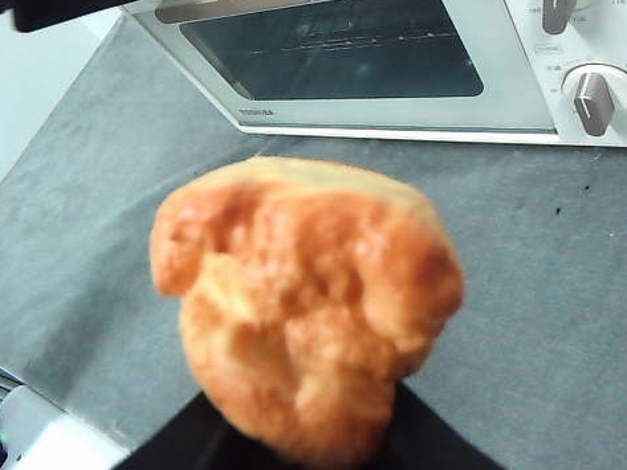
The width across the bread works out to 0.044 m.
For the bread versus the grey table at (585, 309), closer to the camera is the bread.
